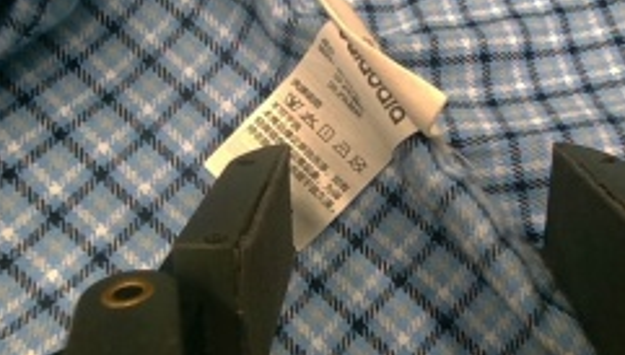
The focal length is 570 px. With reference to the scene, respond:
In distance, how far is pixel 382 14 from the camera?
0.13 metres

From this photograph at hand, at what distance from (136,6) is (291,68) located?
45mm

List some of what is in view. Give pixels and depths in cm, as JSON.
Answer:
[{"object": "white care tag", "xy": [322, 130], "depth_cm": 9.2}]

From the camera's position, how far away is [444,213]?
0.10 meters

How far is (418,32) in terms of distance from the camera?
0.403 feet

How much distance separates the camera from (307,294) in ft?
0.32

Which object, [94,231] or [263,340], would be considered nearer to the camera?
[263,340]

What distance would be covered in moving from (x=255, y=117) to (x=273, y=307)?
1.23 inches

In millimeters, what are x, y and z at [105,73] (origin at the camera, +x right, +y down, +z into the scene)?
(-42, -21, 118)

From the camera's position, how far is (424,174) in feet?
0.32

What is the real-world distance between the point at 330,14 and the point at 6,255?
2.82 inches

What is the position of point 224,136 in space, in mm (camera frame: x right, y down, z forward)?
(-14, -7, 96)

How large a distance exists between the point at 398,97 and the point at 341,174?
0.02 m

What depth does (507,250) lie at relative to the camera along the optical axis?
0.09 m

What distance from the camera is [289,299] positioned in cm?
9.5

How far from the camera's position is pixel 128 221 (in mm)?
104

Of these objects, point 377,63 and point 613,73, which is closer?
point 377,63

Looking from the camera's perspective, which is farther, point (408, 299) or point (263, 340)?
point (408, 299)
